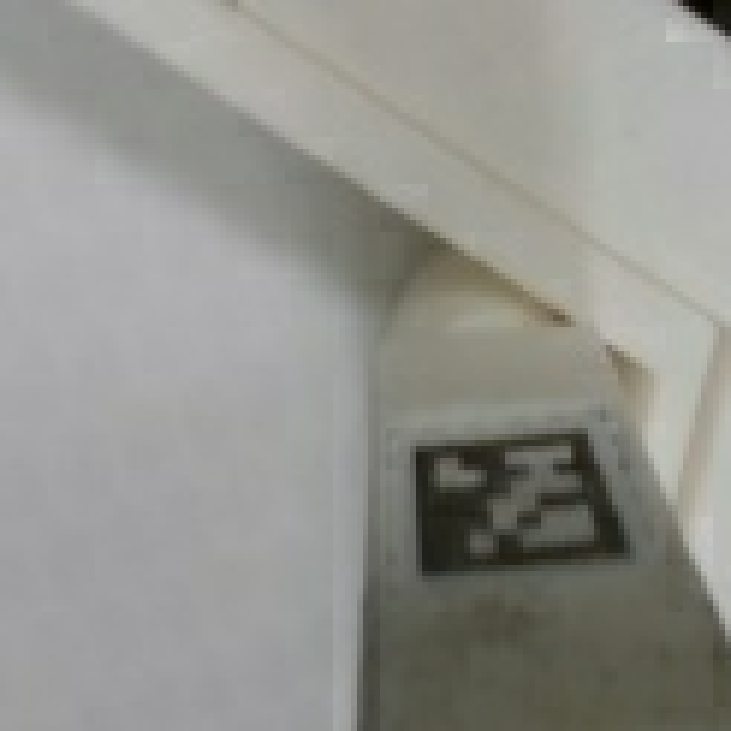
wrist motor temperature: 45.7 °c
Prompt: Is the spot at [300, 169] nearer to the camera than the spot at pixel [537, 603], or the other way round?
Response: The spot at pixel [537, 603].

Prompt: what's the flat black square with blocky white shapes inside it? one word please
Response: marker

Prompt: i need the depth for the spot at [74, 442]
Measure in cm.
Response: 15.7 cm.

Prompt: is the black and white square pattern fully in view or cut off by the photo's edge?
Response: fully in view

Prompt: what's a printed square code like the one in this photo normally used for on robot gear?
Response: helping cameras track position

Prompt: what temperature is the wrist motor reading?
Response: 45.7 °c

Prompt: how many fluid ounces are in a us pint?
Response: 16 fluid ounces

Prompt: Estimate depth: the spot at [436, 80]. Measure in cm.
Response: 12.1 cm.

